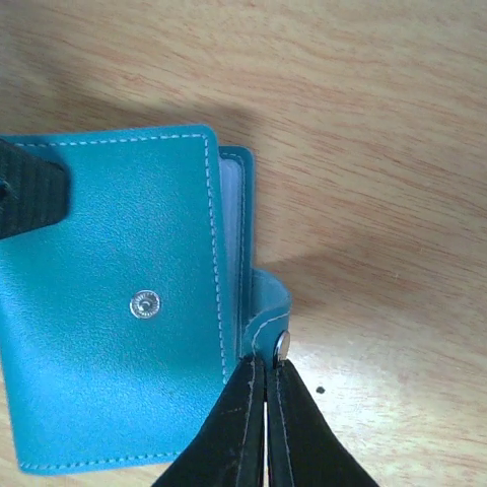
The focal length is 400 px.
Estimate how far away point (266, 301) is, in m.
0.124
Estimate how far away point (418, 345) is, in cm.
13.6
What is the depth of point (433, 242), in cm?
13.2
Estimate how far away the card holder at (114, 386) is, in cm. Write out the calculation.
Actual size ≈ 9.9 cm
Edge pixels: (118, 130), (160, 462)
Size in pixels = √((160 - 118)² + (462 - 130)²) = 335 px
Depth = focal length · actual size / size in pixels = 400 · 9.9 / 335 = 11.8 cm
